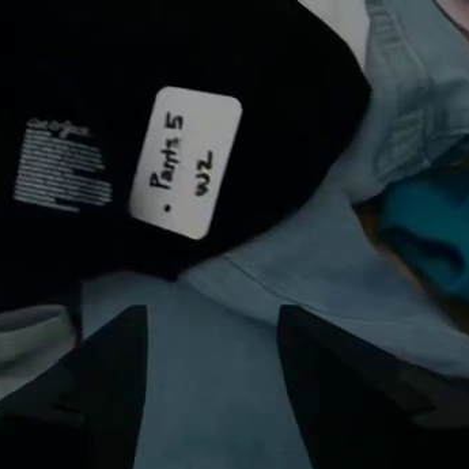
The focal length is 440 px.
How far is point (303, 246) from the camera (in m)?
0.180
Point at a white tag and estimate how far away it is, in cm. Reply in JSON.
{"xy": [185, 159], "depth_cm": 15.9}
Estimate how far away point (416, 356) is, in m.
0.155
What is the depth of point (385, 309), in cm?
16.7
